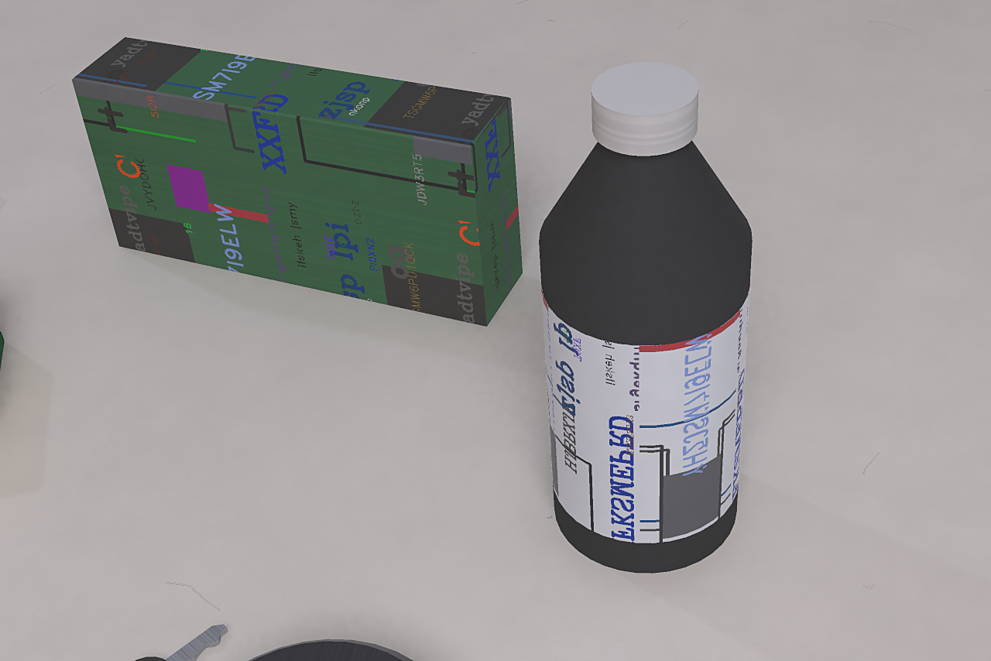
> Let me know whether the box at 308,175 is farther from the camera than 30cm.
yes
> Let me know whether the bottle at 645,332 is farther from the camera than 20cm.
yes
> Let me know whether pixel 920,268 is farther from the camera than 120cm.
no
> Let me know whether pixel 459,242 is farther from the camera than 24cm.
yes
> Let me know whether pixel 587,361 is farther from the camera than 22cm.
yes
